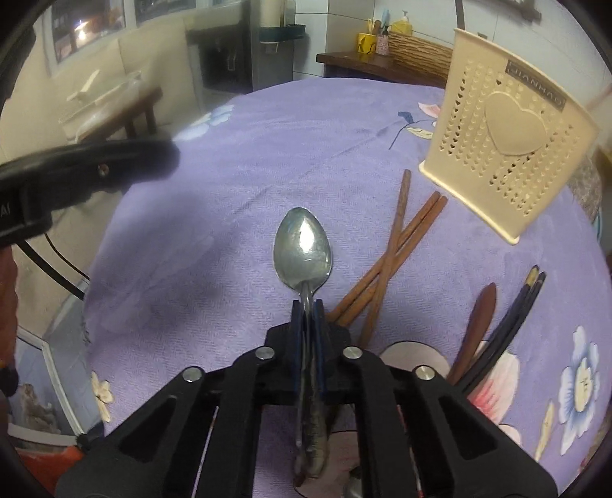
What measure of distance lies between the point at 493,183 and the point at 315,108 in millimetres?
244

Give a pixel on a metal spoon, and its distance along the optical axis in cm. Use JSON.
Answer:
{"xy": [303, 251], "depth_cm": 14.0}

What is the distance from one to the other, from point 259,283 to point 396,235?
101mm

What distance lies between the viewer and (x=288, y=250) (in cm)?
14.2

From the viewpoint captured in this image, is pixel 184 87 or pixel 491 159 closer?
pixel 491 159

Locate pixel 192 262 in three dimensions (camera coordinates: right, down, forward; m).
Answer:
(-0.079, 0.011, 0.150)

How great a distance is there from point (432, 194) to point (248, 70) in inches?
33.80

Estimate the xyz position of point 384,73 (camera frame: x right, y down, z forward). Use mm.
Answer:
(257, -573, 587)

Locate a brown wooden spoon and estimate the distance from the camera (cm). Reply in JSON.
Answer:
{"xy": [476, 325], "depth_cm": 11.7}

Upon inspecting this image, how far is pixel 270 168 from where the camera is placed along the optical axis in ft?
0.671

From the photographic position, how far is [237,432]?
43 millimetres

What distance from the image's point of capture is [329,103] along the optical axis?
0.979ft

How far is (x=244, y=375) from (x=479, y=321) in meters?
0.142

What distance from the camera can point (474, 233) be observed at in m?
0.169

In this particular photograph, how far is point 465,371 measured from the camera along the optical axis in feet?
0.336

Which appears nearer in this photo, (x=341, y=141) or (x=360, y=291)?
(x=360, y=291)

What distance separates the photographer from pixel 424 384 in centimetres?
5.9

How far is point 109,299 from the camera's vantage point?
129 millimetres

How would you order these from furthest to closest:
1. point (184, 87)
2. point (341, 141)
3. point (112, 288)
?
point (184, 87) > point (341, 141) > point (112, 288)
